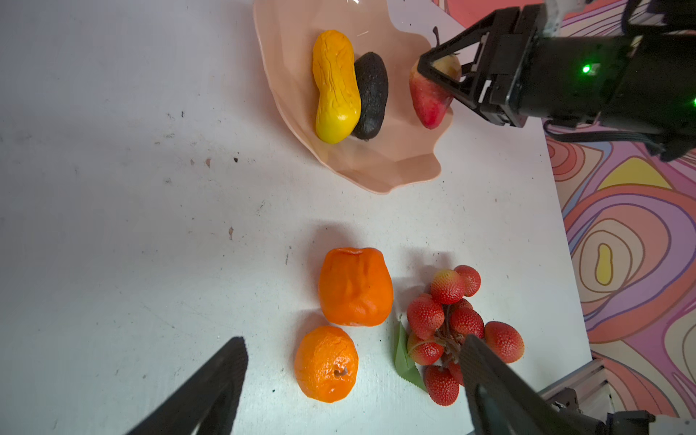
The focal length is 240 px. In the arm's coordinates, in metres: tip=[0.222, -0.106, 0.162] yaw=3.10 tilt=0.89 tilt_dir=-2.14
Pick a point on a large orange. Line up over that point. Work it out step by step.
Large orange: at (356, 290)
Going straight down, the gripper lands at: (257, 316)
Gap right in the image: about 0.063 m
Gap up in the image: about 0.021 m
Image right, in the arm's axes = (cos(yaw), sin(yaw)) = (cos(3.10), sin(3.10)) = (-0.999, 0.042)
Image up, in the arm's axes = (-sin(yaw), cos(yaw)) = (-0.042, -0.999)
Move = gap right * image right + gap up * image up = 0.063 * (-0.999, 0.042) + 0.021 * (-0.042, -0.999) = (-0.064, -0.018) m
Target = tip + move = (0.222, -0.106) + (-0.064, -0.018) = (0.158, -0.124) m
Length of the move = sqrt((-0.064)^2 + (-0.018)^2) = 0.066 m
Lined up already (within 0.02 m)? 0.066 >= 0.02, so no
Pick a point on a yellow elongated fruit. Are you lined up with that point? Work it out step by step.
Yellow elongated fruit: at (332, 59)
Going straight down, the gripper lands at: (257, 316)
Gap right in the image: about 0.039 m
Gap up in the image: about 0.236 m
Image right, in the arm's axes = (cos(yaw), sin(yaw)) = (cos(3.10), sin(3.10)) = (-0.999, 0.042)
Image up, in the arm's axes = (-sin(yaw), cos(yaw)) = (-0.042, -0.999)
Move = gap right * image right + gap up * image up = 0.039 * (-0.999, 0.042) + 0.236 * (-0.042, -0.999) = (-0.049, -0.234) m
Target = tip + move = (0.222, -0.106) + (-0.049, -0.234) = (0.173, -0.340) m
Length of the move = sqrt((-0.049)^2 + (-0.234)^2) = 0.239 m
Lined up (within 0.02 m)? 0.239 >= 0.02, so no
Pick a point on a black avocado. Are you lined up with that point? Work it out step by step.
Black avocado: at (371, 71)
Going straight down, the gripper lands at: (257, 316)
Gap right in the image: about 0.091 m
Gap up in the image: about 0.249 m
Image right, in the arm's axes = (cos(yaw), sin(yaw)) = (cos(3.10), sin(3.10)) = (-0.999, 0.042)
Image up, in the arm's axes = (-sin(yaw), cos(yaw)) = (-0.042, -0.999)
Move = gap right * image right + gap up * image up = 0.091 * (-0.999, 0.042) + 0.249 * (-0.042, -0.999) = (-0.101, -0.245) m
Target = tip + move = (0.222, -0.106) + (-0.101, -0.245) = (0.121, -0.351) m
Length of the move = sqrt((-0.101)^2 + (-0.245)^2) = 0.265 m
Lined up (within 0.02 m)? 0.265 >= 0.02, so no
